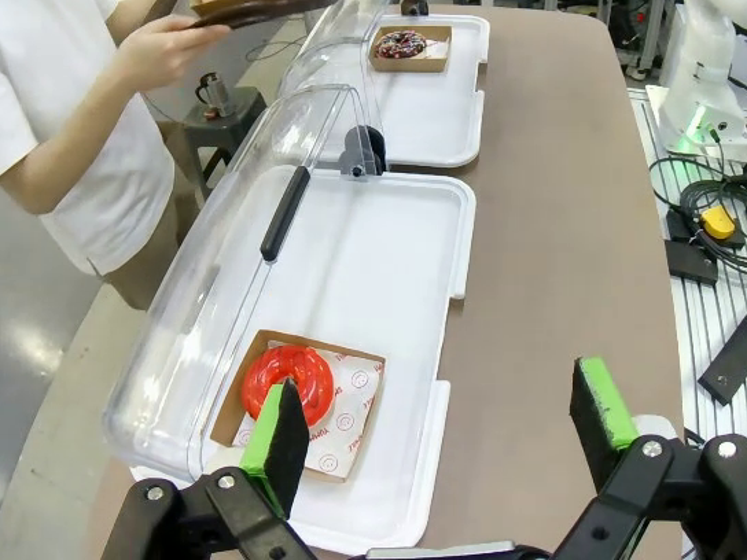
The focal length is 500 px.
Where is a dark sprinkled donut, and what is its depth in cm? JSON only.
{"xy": [407, 44], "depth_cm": 84.3}
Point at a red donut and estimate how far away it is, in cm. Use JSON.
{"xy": [297, 361], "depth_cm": 47.8}
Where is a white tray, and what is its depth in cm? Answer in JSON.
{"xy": [390, 236], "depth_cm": 60.6}
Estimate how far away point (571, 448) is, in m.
0.432
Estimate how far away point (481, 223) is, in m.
0.618
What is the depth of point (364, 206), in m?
0.638
